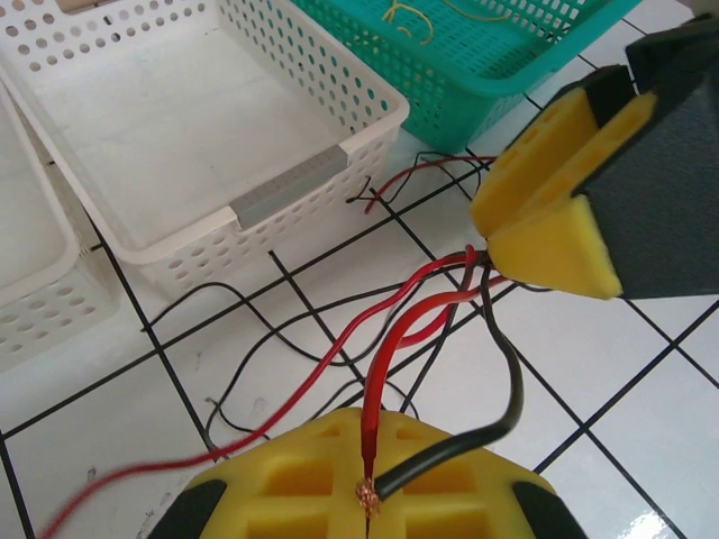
For the point at (142, 203) and the point at (460, 455), how much farther from the camera is the first in cm?
Answer:
About 27.4 centimetres
Give me the range from the camera to the point at (610, 348). (in cm)
Answer:
About 31.1 centimetres
quick q: the point at (318, 421) under 14 centimetres from the cam?
Answer:
Yes
